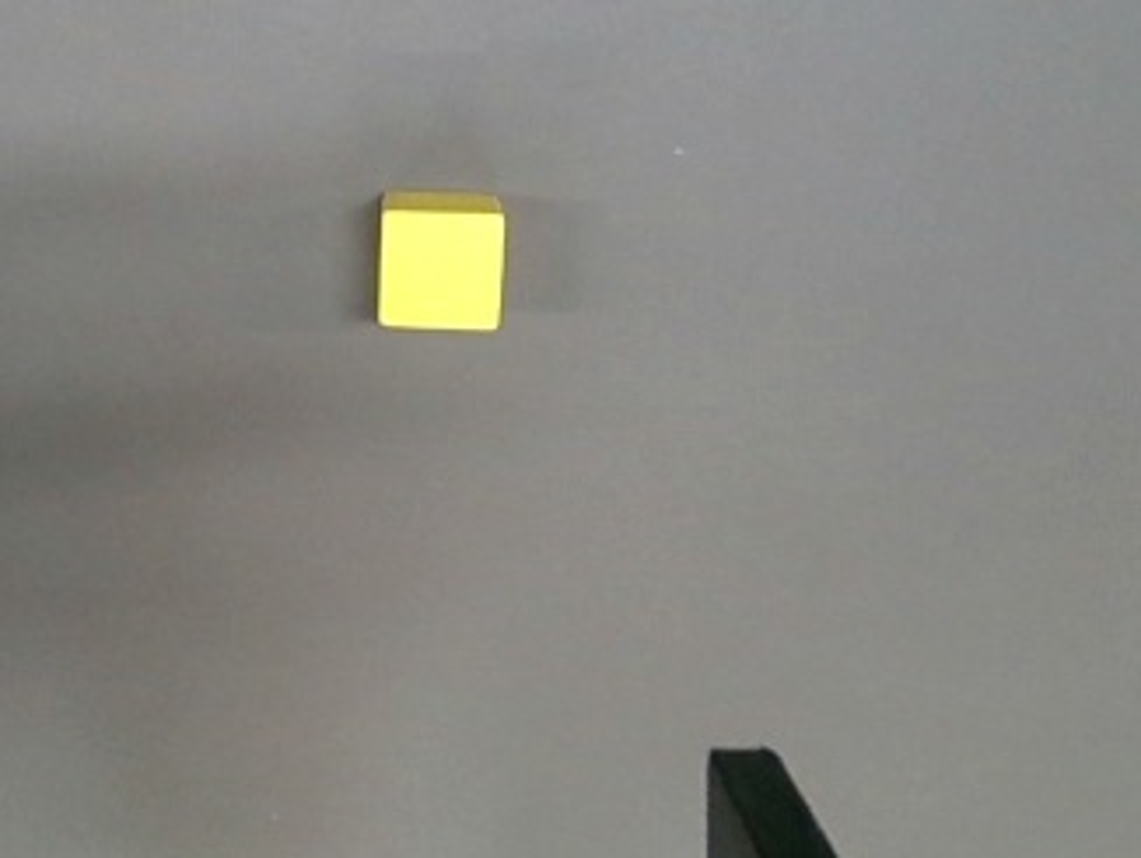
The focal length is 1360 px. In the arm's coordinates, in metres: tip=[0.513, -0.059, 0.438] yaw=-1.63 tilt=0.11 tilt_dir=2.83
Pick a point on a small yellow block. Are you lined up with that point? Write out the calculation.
Small yellow block: pixel (435, 271)
Spot straight below the gripper: (390, 218)
Gap right in the picture ≈ 0.018 m
Gap up in the picture ≈ -0.022 m
Picture right, in the arm's axes = (cos(yaw), sin(yaw)) = (cos(-1.63), sin(-1.63)) = (-0.059, -0.998)
Picture up, in the arm's axes = (-sin(yaw), cos(yaw)) = (0.998, -0.059)
Move = gap right × picture right + gap up × picture up = 0.018 × (-0.059, -0.998) + (-0.022) × (0.998, -0.059) = (-0.023, -0.017) m
Goal = tip + move = (0.513, -0.059) + (-0.023, -0.017) = (0.490, -0.076) m
Distance to move = √((-0.023)² + (-0.017)²) = 0.029 m
Lined up (within 0.02 m)? 0.029 ≥ 0.02, so no
